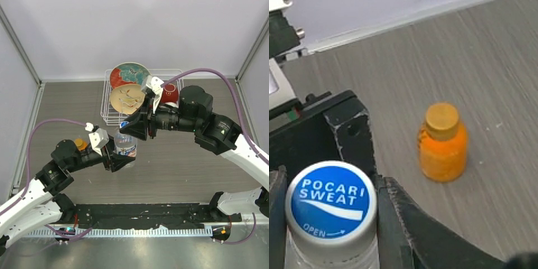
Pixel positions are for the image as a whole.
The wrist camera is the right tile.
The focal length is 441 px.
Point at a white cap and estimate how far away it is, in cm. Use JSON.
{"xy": [331, 199], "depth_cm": 13.1}
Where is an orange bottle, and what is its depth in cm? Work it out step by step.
Position in the image: (443, 152)
Opposite edges: (417, 142), (468, 142)
Size in the image = 468 − 417 = 51 px
Real size ≈ 6.1 cm
Distance from the camera = focal length × real size / size in the image = 441 × 6.1 / 51 = 52.7 cm
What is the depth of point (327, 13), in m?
0.80
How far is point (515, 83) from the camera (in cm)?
65.7
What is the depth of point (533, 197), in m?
0.56
